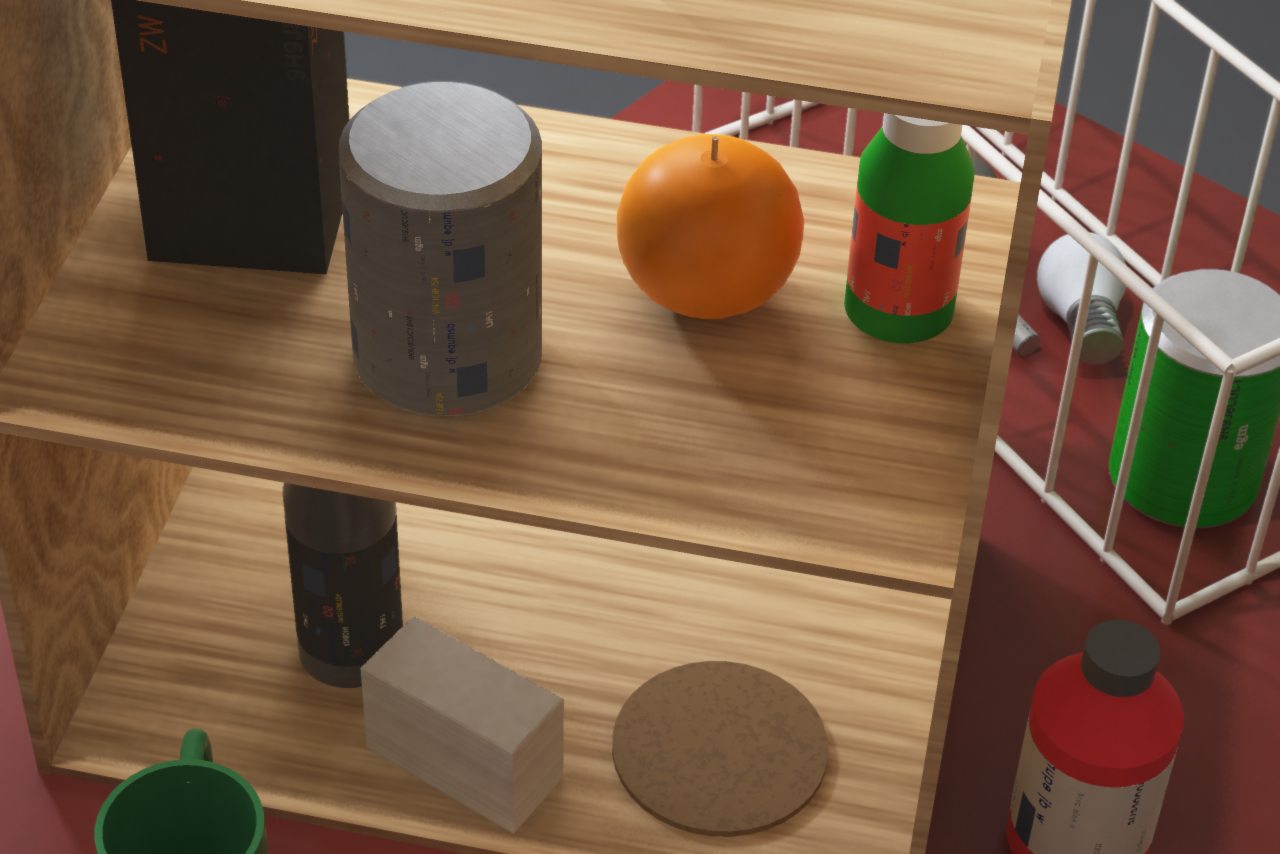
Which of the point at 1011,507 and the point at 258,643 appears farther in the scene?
the point at 1011,507

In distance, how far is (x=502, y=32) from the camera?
31.98 inches

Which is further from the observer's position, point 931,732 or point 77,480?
point 77,480

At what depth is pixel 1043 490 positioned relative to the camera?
50.04 inches

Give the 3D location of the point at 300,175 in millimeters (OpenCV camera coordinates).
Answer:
(-133, -99, 1014)

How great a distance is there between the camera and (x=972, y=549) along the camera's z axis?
0.921 meters

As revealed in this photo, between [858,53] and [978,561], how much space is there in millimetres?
482

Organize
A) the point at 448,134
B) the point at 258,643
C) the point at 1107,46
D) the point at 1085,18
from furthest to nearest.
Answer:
the point at 1107,46 → the point at 1085,18 → the point at 258,643 → the point at 448,134

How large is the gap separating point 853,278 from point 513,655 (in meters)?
0.271

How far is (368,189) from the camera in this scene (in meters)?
0.923

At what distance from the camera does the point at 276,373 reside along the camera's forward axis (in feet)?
3.308

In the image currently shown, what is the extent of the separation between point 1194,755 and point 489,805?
319mm

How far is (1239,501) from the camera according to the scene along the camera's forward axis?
1.256 m

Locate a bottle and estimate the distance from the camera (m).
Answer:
(1097, 749), 1.047 m

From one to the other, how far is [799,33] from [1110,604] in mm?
493

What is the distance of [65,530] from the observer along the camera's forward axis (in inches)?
43.52

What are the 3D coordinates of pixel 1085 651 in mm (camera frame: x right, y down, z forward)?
(179, 90, 1043)

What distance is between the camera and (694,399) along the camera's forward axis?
1.004m
